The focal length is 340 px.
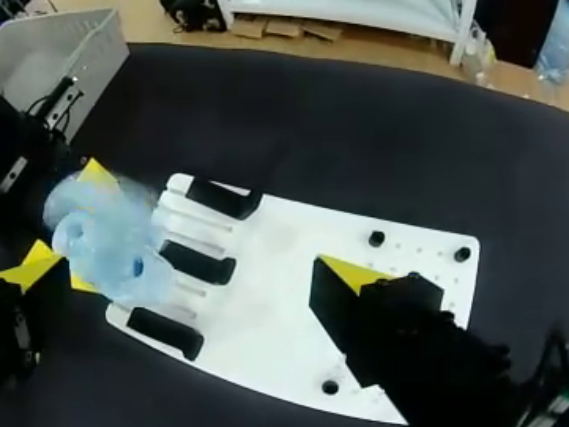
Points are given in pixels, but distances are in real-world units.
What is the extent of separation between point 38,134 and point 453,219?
0.32 m

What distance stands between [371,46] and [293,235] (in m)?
1.36

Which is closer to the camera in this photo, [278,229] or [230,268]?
[230,268]

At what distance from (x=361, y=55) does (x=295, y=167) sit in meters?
1.24

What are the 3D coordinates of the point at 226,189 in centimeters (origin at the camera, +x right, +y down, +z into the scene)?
(-4.9, -2.0, 27.6)

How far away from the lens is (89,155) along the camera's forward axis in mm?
335

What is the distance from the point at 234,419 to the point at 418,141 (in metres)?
0.29

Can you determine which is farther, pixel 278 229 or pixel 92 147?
pixel 92 147

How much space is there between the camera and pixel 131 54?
1.312 feet

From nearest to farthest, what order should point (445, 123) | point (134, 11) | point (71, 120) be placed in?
point (445, 123), point (71, 120), point (134, 11)

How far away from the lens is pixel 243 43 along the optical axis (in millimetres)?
1430

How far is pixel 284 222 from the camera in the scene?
0.28 m

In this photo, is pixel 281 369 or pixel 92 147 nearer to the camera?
pixel 281 369

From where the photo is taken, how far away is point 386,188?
0.963 ft

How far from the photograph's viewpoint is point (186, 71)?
372 millimetres

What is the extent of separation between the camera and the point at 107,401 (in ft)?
0.76

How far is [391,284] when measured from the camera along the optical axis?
0.09m

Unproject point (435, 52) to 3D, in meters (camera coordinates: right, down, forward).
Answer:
(0.742, -0.674, 1.302)

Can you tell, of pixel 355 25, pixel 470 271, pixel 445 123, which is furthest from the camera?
pixel 355 25

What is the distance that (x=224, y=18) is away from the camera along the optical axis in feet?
4.62

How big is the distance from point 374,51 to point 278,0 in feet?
1.65

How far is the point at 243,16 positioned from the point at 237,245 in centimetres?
153.9

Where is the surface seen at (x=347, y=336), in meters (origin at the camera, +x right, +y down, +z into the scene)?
(0.020, 0.037, 0.095)
